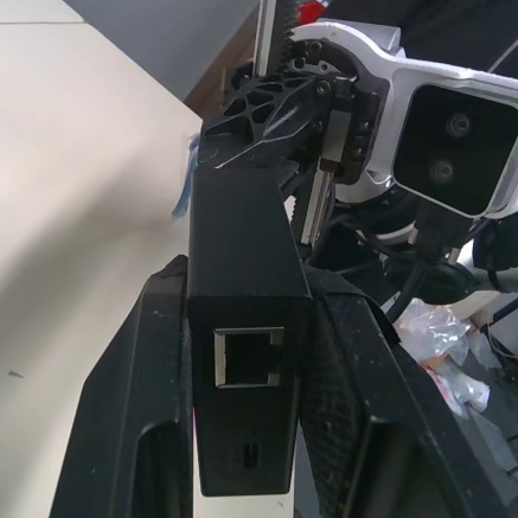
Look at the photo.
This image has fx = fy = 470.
Q1. Can you estimate how wide the box actually is?
1: 0.035 meters
2: 0.018 meters
A1. 2

Q2. what length is the box
1: 0.067 meters
2: 0.032 meters
3: 0.016 meters
4: 0.008 meters
A2. 1

